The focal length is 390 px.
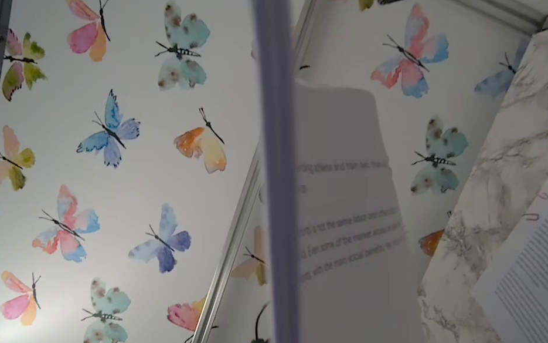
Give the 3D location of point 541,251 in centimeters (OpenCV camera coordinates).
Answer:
(34.9, 10.0, 50.5)

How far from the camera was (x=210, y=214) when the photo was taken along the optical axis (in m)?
0.836

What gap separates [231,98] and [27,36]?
409 mm

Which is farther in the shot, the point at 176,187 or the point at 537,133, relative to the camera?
the point at 176,187

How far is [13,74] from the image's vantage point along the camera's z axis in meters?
0.817

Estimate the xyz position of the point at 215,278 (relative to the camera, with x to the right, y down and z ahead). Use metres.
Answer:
(-0.120, 0.208, 0.793)

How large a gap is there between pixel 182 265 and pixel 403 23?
0.634 m

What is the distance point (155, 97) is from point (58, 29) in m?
0.215

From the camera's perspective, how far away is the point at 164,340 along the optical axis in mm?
843

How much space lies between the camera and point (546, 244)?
50.2cm

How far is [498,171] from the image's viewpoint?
0.670 m

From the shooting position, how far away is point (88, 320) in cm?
83.9

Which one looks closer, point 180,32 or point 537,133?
point 537,133

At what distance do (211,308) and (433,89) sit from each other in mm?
614

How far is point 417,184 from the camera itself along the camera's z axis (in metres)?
0.824

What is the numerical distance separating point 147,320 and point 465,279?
0.649 m

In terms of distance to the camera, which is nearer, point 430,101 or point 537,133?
point 537,133

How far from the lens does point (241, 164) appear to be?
827 mm

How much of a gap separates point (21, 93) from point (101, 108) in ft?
0.529

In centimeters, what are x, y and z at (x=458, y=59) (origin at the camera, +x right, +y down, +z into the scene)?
(35.6, -19.6, 79.6)

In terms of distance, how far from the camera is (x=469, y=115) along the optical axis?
80.7 centimetres
